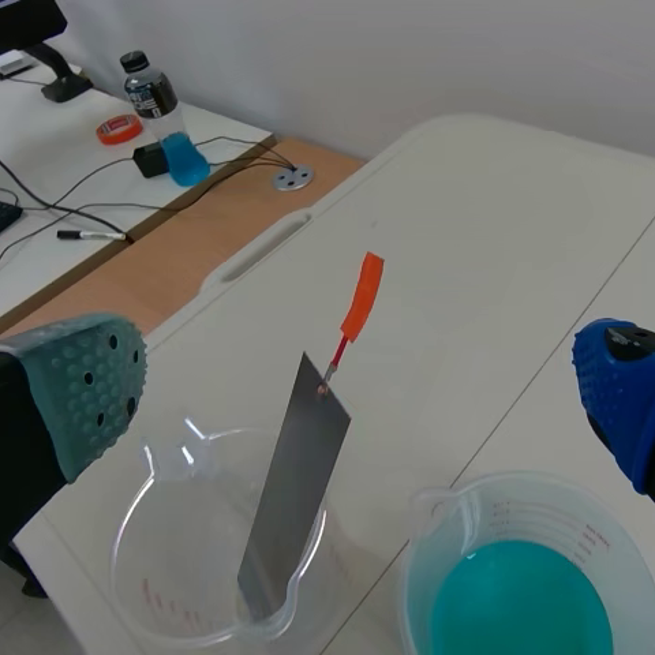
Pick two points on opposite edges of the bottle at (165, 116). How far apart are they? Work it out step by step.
Actual span ~ 6.2 cm
Opposite edges: (148, 125), (181, 109)
Span in pixels = sqrt((181 - 148)**2 + (125 - 109)**2) = 37 px
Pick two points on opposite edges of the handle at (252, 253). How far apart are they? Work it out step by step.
Actual span ~ 12.6 cm
Opposite edges: (204, 291), (308, 210)
Span in pixels = sqrt((308 - 204)**2 + (291 - 210)**2) = 132 px
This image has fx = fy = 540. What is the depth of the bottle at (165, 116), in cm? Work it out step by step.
Distance from the camera = focal length * actual span / span in pixels = 540 * 6.2 / 37 = 90.5 cm
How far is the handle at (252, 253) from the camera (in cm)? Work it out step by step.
Distance from the camera = focal length * actual span / span in pixels = 540 * 12.6 / 132 = 51.5 cm
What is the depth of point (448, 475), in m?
0.314
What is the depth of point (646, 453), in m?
0.093
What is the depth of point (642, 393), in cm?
9.3
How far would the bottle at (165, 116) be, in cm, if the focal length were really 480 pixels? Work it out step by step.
Distance from the camera = focal length * actual span / span in pixels = 480 * 6.2 / 37 = 80.4 cm
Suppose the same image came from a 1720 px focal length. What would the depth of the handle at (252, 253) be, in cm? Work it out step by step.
Distance from the camera = focal length * actual span / span in pixels = 1720 * 12.6 / 132 = 164.2 cm
